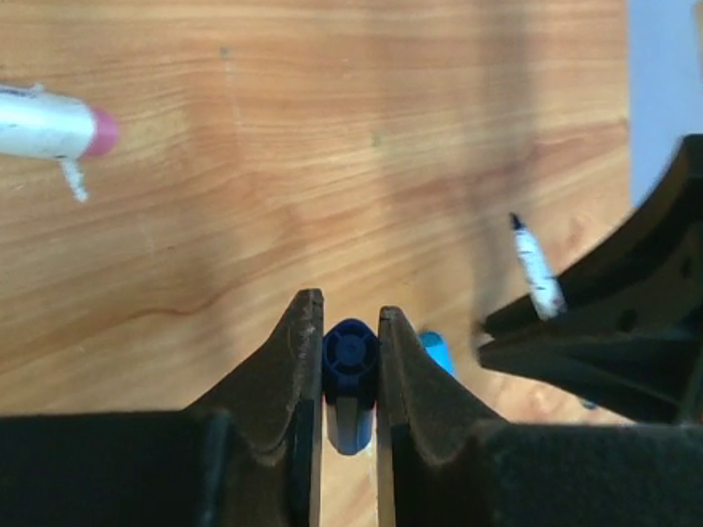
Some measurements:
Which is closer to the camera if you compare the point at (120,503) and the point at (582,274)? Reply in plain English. Between the point at (582,274) and the point at (120,503), the nearer to the camera turns out to be the point at (120,503).
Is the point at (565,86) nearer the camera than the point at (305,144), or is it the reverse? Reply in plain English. Between the point at (565,86) and the point at (305,144), the one more in the foreground is the point at (305,144).
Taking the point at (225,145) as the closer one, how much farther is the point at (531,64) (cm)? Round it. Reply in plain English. Seen from the camera, the point at (531,64) lies further off than the point at (225,145) by about 13 centimeters.
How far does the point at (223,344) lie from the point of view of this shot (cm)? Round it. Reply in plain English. Relative to the camera, the point at (223,344) sits at a depth of 17 centimeters.
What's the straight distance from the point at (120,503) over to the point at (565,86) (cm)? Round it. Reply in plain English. Straight-line distance, the point at (120,503) to the point at (565,86): 34 centimeters.
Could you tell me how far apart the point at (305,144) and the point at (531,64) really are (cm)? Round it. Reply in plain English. The distance separating the point at (305,144) and the point at (531,64) is roughly 16 centimeters.
